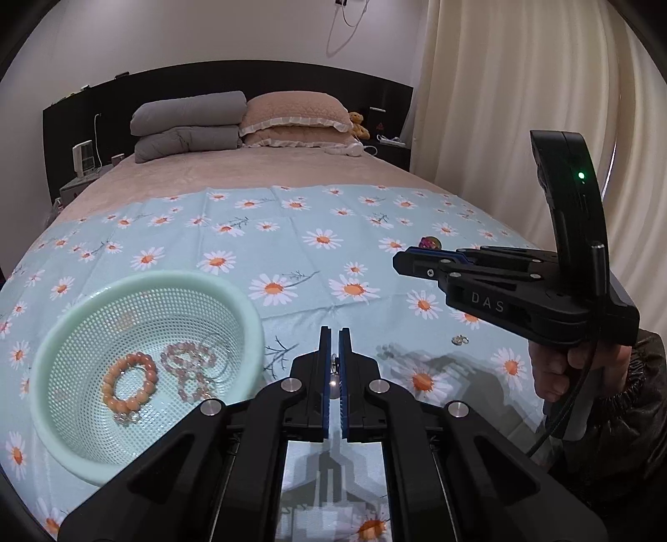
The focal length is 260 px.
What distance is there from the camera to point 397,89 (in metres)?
1.663

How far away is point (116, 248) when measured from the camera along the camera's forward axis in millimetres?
334

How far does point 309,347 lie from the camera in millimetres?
251

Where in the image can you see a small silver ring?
[460,340]

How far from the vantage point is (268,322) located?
0.267 metres

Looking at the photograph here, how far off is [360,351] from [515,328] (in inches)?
7.02

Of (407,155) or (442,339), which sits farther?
(407,155)

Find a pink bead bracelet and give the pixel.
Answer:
[189, 366]

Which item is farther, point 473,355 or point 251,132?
point 251,132

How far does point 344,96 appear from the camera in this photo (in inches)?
61.71

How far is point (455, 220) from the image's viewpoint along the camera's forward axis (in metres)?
0.603

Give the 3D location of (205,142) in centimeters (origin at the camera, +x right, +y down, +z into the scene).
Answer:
(-65.2, -66.0, 107.7)

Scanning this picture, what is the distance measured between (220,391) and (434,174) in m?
1.773

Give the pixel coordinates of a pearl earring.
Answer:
(333,378)

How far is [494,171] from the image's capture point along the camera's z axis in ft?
3.624

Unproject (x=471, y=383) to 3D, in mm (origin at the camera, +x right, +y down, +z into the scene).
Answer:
(149, 120, 229)

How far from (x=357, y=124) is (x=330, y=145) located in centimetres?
51.7

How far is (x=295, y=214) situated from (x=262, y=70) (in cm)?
147.2

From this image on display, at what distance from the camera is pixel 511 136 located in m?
0.937

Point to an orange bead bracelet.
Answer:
(129, 382)

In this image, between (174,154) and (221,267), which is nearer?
(221,267)

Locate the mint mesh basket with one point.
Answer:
(145,278)
